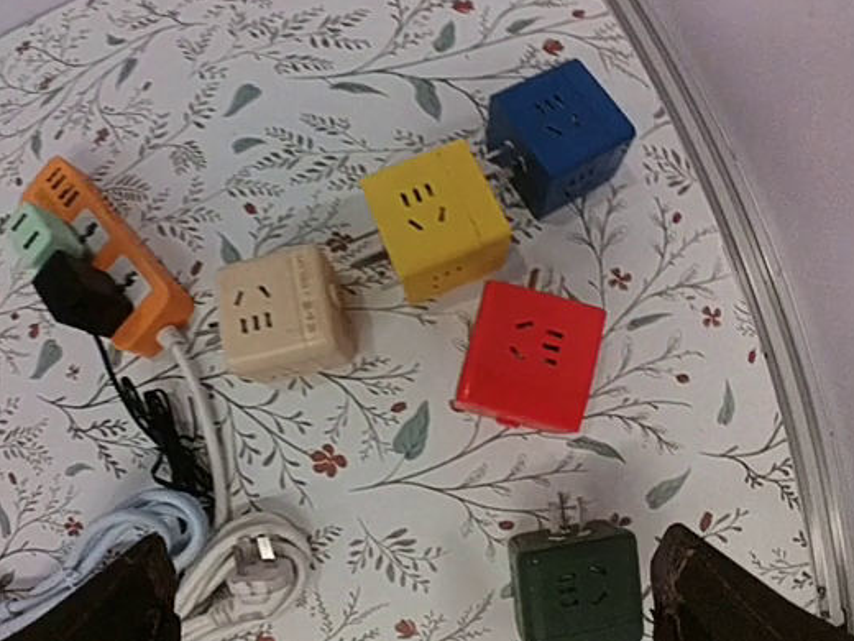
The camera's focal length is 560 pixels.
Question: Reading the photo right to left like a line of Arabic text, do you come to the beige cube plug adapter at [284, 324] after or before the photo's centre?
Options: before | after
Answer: after

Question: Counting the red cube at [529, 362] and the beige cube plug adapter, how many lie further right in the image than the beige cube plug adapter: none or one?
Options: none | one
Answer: one

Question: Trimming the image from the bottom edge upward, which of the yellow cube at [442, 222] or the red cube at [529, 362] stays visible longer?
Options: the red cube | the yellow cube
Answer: the yellow cube

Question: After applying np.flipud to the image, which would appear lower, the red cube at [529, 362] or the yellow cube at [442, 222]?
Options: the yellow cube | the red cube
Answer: the yellow cube

